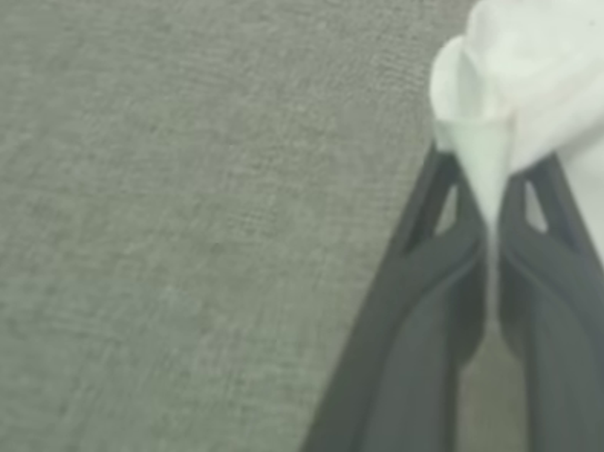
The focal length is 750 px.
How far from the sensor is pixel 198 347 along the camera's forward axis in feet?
0.548

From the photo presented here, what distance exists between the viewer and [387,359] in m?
0.069

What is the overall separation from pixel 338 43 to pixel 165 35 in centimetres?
4.7

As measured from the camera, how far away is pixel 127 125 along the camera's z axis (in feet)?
0.653

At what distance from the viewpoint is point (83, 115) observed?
201mm

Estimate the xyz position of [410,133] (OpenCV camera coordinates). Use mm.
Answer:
(27, -24, 198)

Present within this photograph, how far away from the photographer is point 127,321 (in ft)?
0.559

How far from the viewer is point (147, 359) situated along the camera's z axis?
166mm

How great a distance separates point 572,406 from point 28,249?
0.458 ft

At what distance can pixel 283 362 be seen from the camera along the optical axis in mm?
165

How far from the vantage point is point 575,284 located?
0.072 metres

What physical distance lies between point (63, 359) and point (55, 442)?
16mm

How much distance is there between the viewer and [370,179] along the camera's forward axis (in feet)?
0.621

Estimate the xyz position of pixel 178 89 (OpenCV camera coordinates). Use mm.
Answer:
(-32, -36, 206)

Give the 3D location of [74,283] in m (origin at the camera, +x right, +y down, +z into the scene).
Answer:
(-0.045, 0.011, 0.175)
